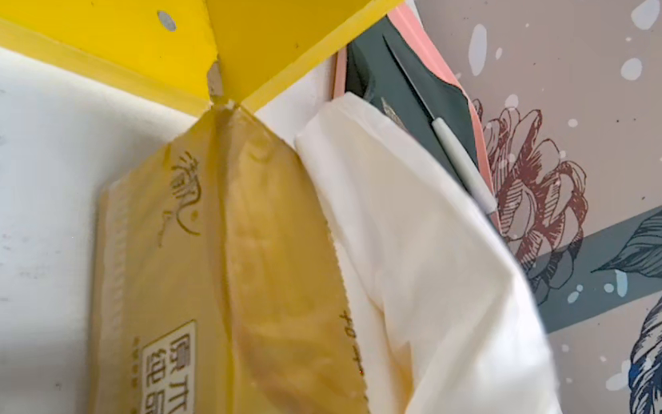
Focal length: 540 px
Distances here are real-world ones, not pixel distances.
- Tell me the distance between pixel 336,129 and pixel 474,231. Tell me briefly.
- Best guess: 56 mm.
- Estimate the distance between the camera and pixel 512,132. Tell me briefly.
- Estimated at 700 mm.
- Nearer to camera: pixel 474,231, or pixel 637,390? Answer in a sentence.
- The closer one is pixel 474,231.
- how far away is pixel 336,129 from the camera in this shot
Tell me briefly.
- Estimated at 158 mm.
